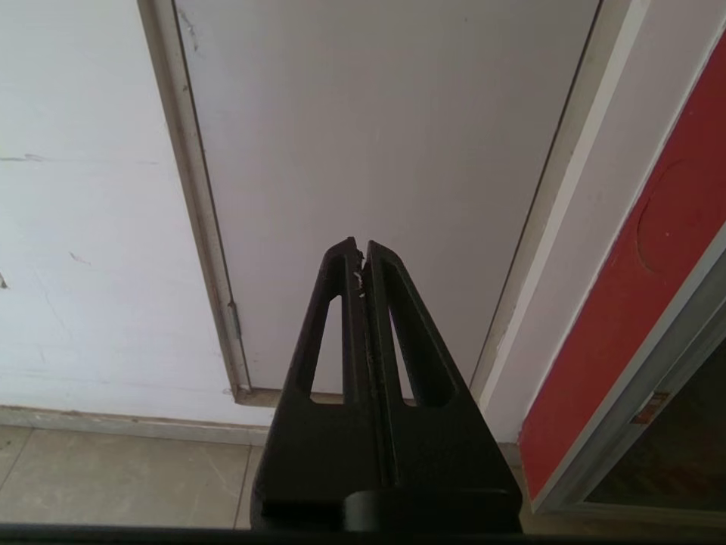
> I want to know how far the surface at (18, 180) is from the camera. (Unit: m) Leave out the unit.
0.726
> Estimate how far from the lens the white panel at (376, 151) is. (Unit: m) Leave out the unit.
0.724
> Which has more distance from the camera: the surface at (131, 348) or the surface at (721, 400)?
surface at (131, 348)
